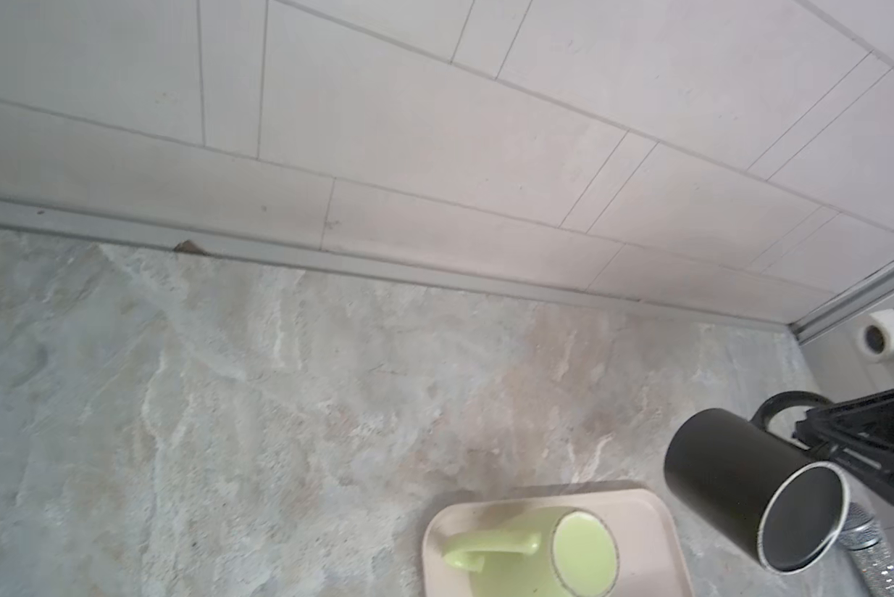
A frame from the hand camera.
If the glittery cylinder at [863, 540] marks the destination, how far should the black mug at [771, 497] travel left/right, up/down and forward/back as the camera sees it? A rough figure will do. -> 263 mm right, 122 mm down and 277 mm forward
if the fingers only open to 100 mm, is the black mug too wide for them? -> nope
